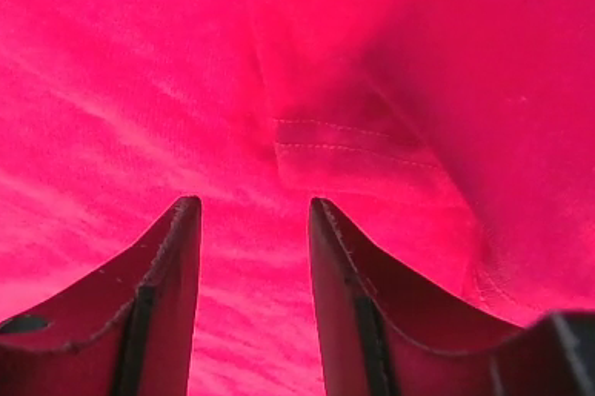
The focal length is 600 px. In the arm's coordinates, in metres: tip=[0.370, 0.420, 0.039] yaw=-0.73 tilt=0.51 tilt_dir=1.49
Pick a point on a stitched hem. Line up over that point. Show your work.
Stitched hem: pixel (354, 141)
Spot straight below the gripper: (278, 167)
Offset right in the picture ≈ 0.020 m
Offset up in the picture ≈ 0.012 m
Picture right, in the arm's axes = (cos(yaw), sin(yaw)) = (cos(-0.73), sin(-0.73)) = (0.745, -0.667)
Picture up, in the arm's axes = (-sin(yaw), cos(yaw)) = (0.667, 0.745)
Move = offset right · picture right + offset up · picture up = 0.020 · (0.745, -0.667) + 0.012 · (0.667, 0.745) = (0.023, -0.004) m
Goal = tip + move = (0.370, 0.420) + (0.023, -0.004) = (0.393, 0.416) m
Distance to move = √(0.023² + (-0.004)²) = 0.023 m
Lined up already (within 0.02 m)? 0.023 ≥ 0.02, so no
